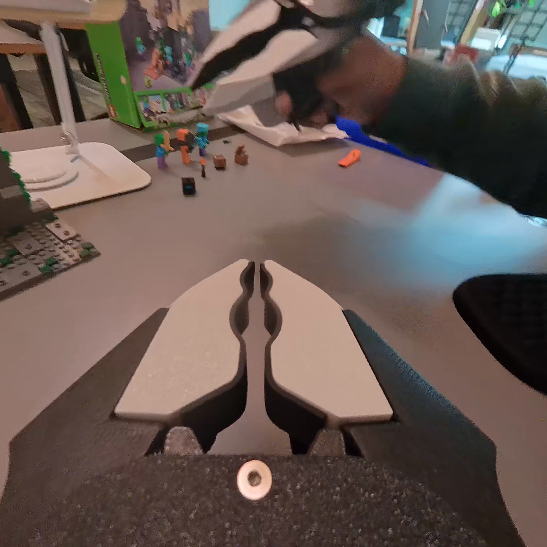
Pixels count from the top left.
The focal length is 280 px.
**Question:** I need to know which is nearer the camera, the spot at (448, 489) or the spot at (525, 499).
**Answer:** the spot at (448, 489)

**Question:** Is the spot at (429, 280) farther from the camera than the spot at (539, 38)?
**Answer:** no

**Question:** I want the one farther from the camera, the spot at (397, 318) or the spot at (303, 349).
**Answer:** the spot at (397, 318)

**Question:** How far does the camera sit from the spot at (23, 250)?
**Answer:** around 23.9 centimetres

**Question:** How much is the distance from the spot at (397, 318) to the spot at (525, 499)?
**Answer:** around 13.3 centimetres

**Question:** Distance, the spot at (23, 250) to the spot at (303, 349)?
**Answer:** around 28.0 centimetres

